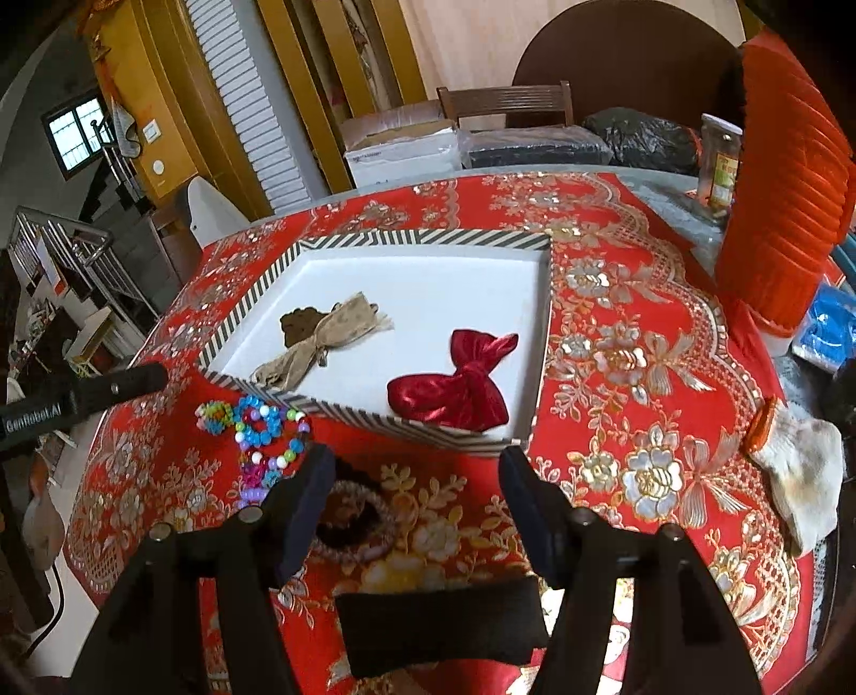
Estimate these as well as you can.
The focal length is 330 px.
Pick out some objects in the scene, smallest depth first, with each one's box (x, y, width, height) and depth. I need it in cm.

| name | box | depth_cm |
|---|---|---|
| white striped box lid | [197, 229, 354, 228] | 18.7 |
| red velvet bow | [387, 329, 131, 103] | 21.1 |
| colorful beaded bracelet | [195, 401, 39, 34] | 26.2 |
| colorful beaded bracelet | [233, 396, 52, 56] | 27.7 |
| beige fabric bow | [251, 292, 142, 100] | 27.9 |
| brown scrunchie | [280, 307, 47, 41] | 30.5 |
| brown wooden chair | [437, 80, 137, 46] | 68.7 |
| brown wooden chair | [149, 186, 53, 101] | 100.0 |

